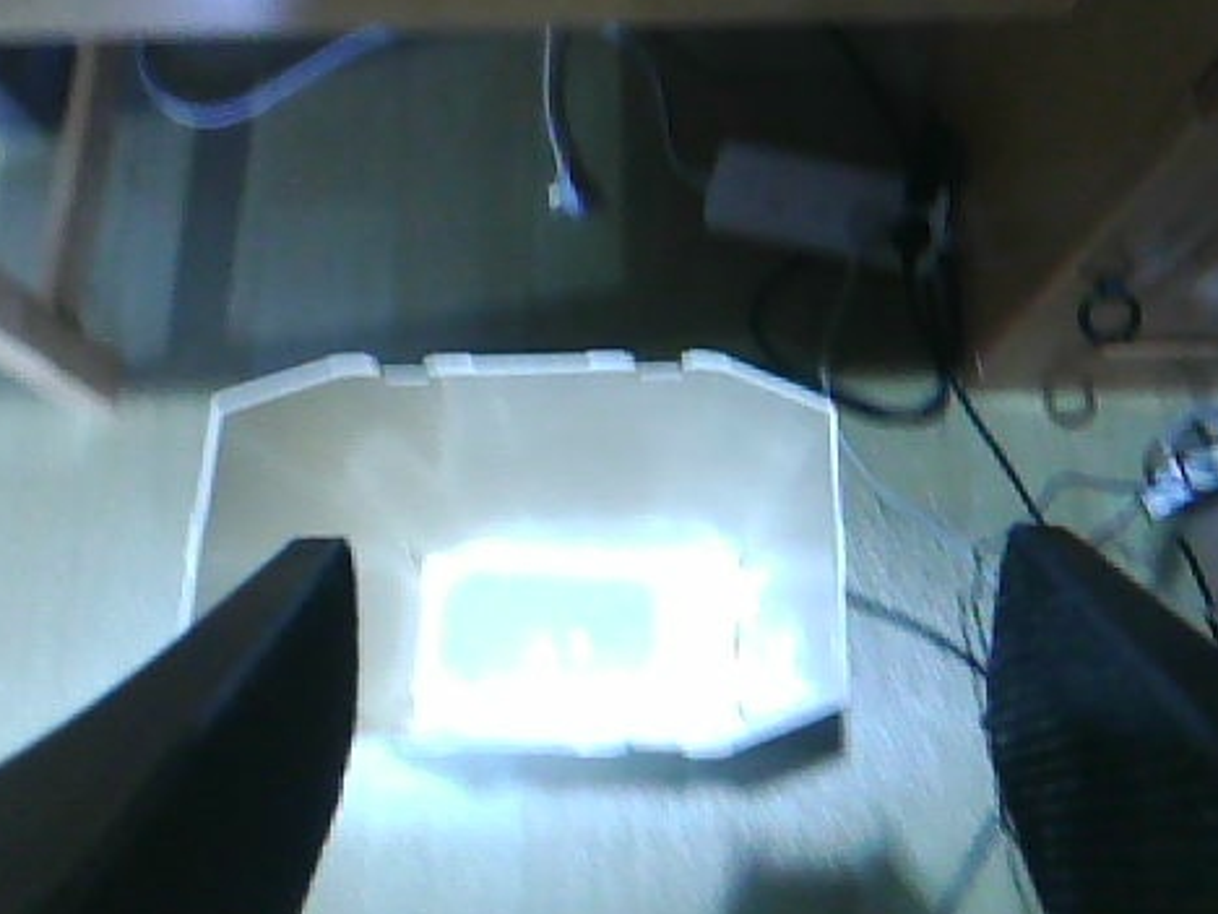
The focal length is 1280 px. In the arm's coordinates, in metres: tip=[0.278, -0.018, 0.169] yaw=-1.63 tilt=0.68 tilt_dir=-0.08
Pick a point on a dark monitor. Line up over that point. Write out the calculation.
Dark monitor: at (1201, 826)
Spot straight below the gripper: (635, 705)
Gap right in the image ≈ 0.030 m
Gap up in the image ≈ -0.014 m
Image right, in the arm's axes = (cos(yaw), sin(yaw)) = (cos(-1.63), sin(-1.63)) = (-0.059, -0.998)
Image up, in the arm's axes = (-sin(yaw), cos(yaw)) = (0.998, -0.059)
Move = gap right × image right + gap up × image up = 0.030 × (-0.059, -0.998) + (-0.014) × (0.998, -0.059) = (-0.016, -0.029) m
Goal = tip + move = (0.278, -0.018) + (-0.016, -0.029) = (0.262, -0.047) m
Distance to move = √((-0.016)² + (-0.029)²) = 0.033 m
Lined up to begin with (within 0.02 m)? 0.033 ≥ 0.02, so no
